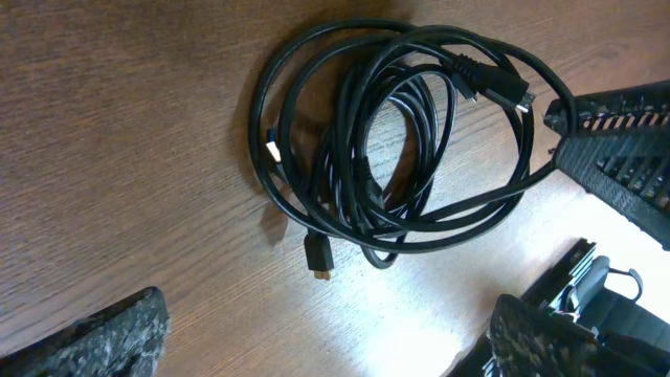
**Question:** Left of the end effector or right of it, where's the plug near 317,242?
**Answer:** left

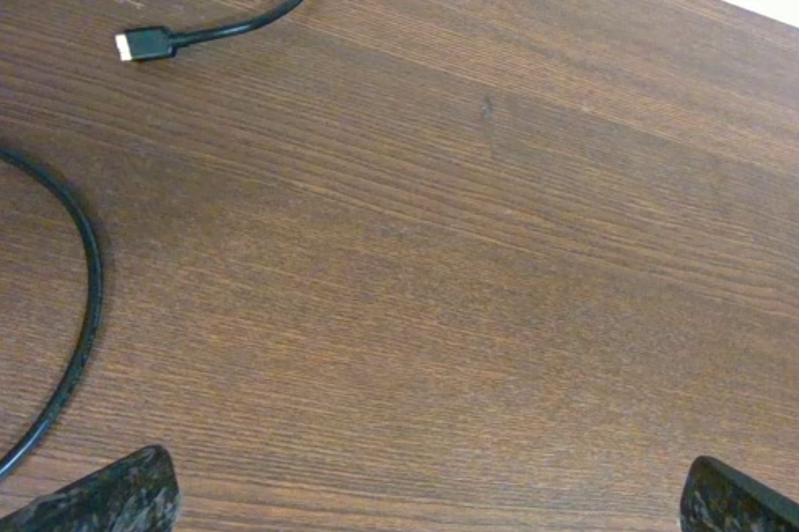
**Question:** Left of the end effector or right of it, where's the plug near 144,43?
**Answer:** left

